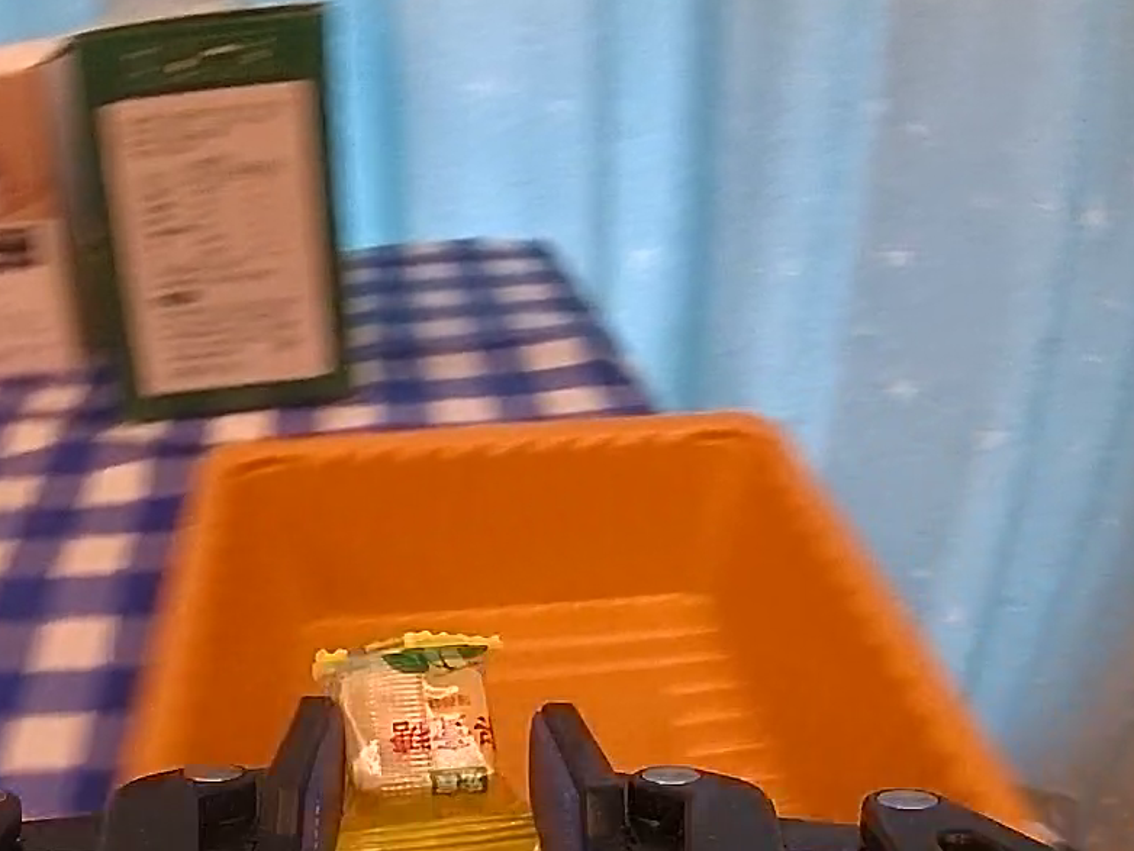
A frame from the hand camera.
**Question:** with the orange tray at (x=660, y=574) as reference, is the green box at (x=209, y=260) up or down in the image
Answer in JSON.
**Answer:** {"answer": "up"}

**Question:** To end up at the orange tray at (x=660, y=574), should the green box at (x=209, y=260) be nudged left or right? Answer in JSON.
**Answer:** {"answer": "right"}

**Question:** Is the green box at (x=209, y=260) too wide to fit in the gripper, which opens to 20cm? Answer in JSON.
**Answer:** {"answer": false}

